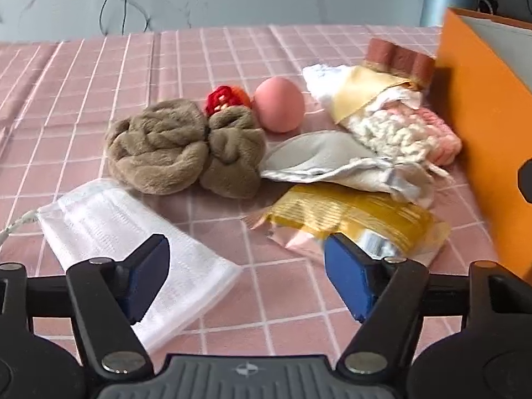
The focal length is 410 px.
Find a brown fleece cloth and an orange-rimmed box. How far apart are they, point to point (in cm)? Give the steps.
Brown fleece cloth: at (159, 152), depth ≈ 29.7 cm
Orange-rimmed box: at (521, 90), depth ≈ 25.4 cm
Gap across the image ≈ 27.1 cm
Depth gap = 29.7 − 25.4 = 4.3 cm
Straight-line distance = √(gap across the image² + depth gap²) = √(27.1² + 4.3²) = 27.4 cm
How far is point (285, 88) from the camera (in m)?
0.38
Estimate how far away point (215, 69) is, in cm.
52.3
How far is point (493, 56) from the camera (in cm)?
29.8
